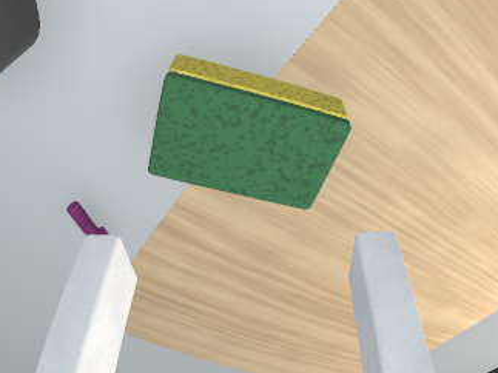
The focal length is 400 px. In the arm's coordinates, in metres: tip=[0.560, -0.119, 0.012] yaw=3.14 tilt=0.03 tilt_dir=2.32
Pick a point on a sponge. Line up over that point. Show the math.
Sponge: at (245, 133)
Going straight down, the gripper lands at: (243, 136)
Gap right in the picture: about 0.001 m
Gap up in the picture: about 0.002 m
Picture right, in the arm's axes = (cos(yaw), sin(yaw)) = (cos(3.14), sin(3.14)) = (-1.000, 0.002)
Picture up, in the arm's axes = (-sin(yaw), cos(yaw)) = (-0.002, -1.000)
Move = gap right * picture right + gap up * picture up = 0.001 * (-1.000, 0.002) + 0.002 * (-0.002, -1.000) = (-0.001, -0.002) m
Goal = tip + move = (0.560, -0.119) + (-0.001, -0.002) = (0.559, -0.121) m
Length of the move = sqrt((-0.001)^2 + (-0.002)^2) = 0.002 m
Lined up before moving (within 0.02 m)? 0.002 < 0.02, so yes
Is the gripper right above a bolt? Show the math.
Bolt: at (84, 219)
Going straight down, the gripper lands at: (243, 136)
Gap right in the picture: about -0.108 m
Gap up in the picture: about -0.068 m
Picture right, in the arm's axes = (cos(yaw), sin(yaw)) = (cos(3.14), sin(3.14)) = (-1.000, 0.002)
Picture up, in the arm's axes = (-sin(yaw), cos(yaw)) = (-0.002, -1.000)
Move = gap right * picture right + gap up * picture up = -0.108 * (-1.000, 0.002) + (-0.068) * (-0.002, -1.000) = (0.108, 0.068) m
Goal = tip + move = (0.560, -0.119) + (0.108, 0.068) = (0.668, -0.051) m
Length of the move = sqrt(0.108^2 + 0.068^2) = 0.128 m
Lined up (within 0.02 m)? 0.128 >= 0.02, so no
